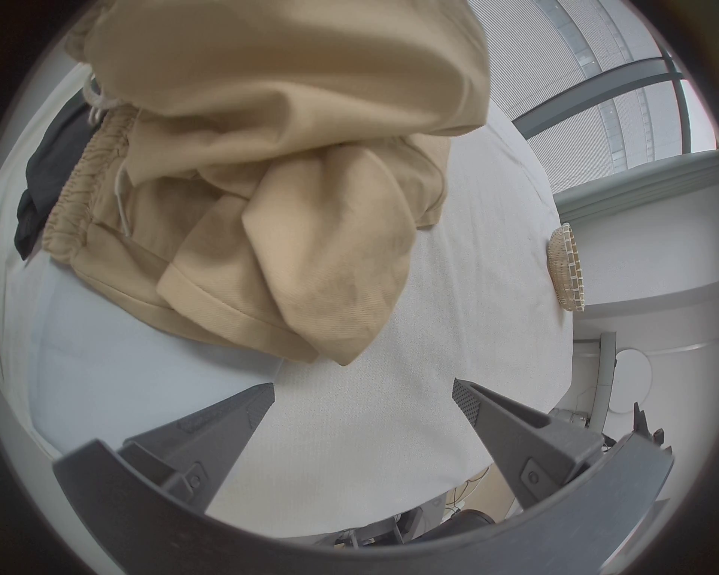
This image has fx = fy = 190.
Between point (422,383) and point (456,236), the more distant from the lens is point (456,236).
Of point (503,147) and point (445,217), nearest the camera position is point (445,217).
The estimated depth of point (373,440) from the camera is 12.9 cm.
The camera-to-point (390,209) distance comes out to 6.5 cm.
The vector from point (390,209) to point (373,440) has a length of 16.3 cm.
